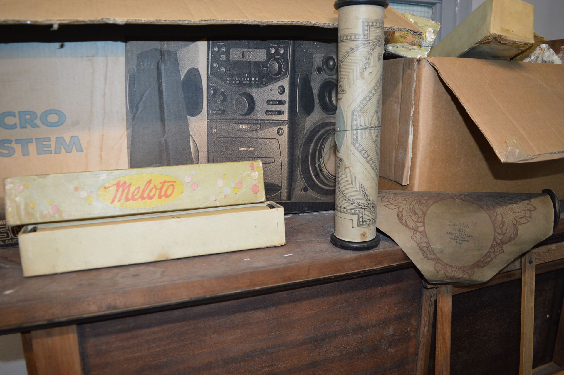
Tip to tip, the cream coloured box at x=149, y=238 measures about 29.1 centimeters.
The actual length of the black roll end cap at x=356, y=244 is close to 5.9 centimeters.
